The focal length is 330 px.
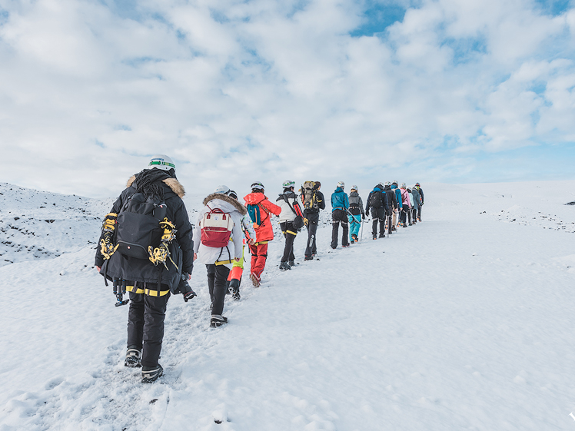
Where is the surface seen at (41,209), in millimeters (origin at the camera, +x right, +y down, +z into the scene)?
(-19928, -414, 27897)

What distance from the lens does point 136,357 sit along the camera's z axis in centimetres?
398

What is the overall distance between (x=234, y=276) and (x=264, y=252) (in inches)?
52.1

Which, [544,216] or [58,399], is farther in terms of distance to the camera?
[544,216]

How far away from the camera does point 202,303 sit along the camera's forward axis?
6.64m

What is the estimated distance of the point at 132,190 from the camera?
12.8 ft

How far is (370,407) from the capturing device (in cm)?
318

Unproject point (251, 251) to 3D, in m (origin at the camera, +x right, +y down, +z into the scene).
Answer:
(-0.85, 0.88, 7.94)

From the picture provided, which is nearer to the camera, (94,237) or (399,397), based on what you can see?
(399,397)

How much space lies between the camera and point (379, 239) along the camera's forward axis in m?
14.4

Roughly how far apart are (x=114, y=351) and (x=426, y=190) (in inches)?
2148

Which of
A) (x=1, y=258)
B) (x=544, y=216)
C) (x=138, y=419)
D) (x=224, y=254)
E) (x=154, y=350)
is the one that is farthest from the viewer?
(x=544, y=216)

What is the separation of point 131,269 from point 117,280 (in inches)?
12.8

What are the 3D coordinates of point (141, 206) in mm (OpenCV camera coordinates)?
(-1585, -91, 3704)

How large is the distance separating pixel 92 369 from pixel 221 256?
232cm

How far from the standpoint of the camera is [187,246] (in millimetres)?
3959

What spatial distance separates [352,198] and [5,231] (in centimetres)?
2015

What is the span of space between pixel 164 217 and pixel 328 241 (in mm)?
11451

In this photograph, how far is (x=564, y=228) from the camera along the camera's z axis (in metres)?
16.5

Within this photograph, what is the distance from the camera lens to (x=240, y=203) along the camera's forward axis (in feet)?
20.2

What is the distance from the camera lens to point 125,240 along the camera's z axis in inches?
142

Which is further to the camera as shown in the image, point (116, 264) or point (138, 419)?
point (116, 264)

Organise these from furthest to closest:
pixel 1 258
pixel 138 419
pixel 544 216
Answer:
1. pixel 544 216
2. pixel 1 258
3. pixel 138 419
